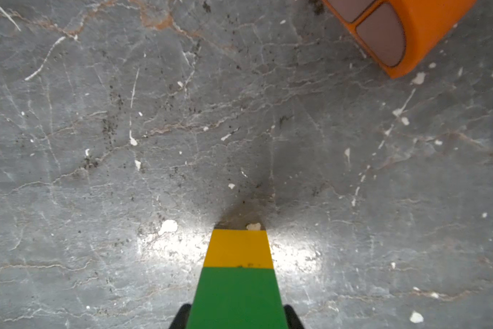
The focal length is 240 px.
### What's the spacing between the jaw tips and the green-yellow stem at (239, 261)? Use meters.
approximately 0.022 m

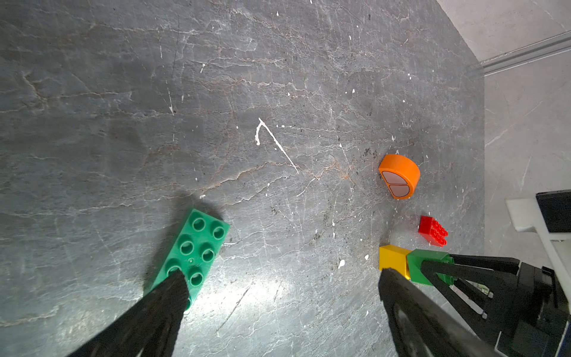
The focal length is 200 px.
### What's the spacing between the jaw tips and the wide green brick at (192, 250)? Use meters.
approximately 0.079 m

